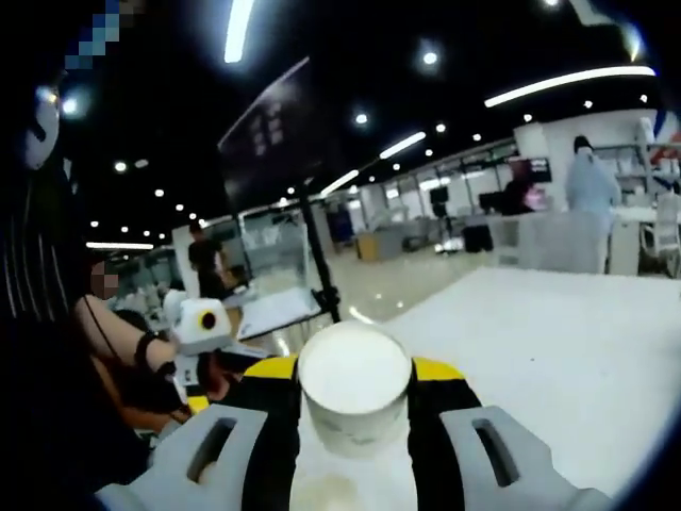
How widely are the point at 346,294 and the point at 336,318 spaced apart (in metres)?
3.005

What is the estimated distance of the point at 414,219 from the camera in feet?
17.621

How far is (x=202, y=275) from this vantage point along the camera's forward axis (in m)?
2.326

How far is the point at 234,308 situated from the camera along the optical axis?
1580 millimetres

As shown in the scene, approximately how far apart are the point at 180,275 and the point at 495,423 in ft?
22.246

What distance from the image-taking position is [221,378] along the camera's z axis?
22.7 cm

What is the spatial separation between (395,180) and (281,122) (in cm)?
514.3

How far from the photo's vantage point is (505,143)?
3909 mm

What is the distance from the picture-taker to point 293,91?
47.6 centimetres

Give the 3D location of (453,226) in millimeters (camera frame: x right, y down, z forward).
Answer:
(2406, -779, 4943)

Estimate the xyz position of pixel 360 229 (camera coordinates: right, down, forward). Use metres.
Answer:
(0.202, -0.736, 5.578)

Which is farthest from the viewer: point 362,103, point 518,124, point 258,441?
point 518,124

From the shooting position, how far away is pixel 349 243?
18.670ft

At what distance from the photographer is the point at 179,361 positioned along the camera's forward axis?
0.188 metres

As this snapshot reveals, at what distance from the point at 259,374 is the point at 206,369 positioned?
21.2cm

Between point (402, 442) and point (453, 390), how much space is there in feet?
1.109

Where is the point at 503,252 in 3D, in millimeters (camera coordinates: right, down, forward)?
(1407, -59, 1762)

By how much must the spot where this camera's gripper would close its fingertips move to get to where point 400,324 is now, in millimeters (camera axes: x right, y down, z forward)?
(154, 165, 608)

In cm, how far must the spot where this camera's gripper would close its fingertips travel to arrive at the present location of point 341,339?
3.4

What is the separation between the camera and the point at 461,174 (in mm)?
4910

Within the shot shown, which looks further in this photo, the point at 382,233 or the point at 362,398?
the point at 382,233

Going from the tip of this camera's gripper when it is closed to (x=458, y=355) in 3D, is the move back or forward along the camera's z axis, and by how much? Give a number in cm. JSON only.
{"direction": "forward", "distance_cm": 35.5}

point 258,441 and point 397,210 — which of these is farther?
point 397,210

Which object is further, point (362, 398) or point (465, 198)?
point (465, 198)

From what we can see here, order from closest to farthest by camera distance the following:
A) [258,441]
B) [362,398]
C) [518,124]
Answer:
[258,441] → [362,398] → [518,124]

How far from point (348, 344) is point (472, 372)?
45.5 cm

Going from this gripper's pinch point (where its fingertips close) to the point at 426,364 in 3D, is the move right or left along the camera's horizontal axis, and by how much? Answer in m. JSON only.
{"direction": "right", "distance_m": 0.024}
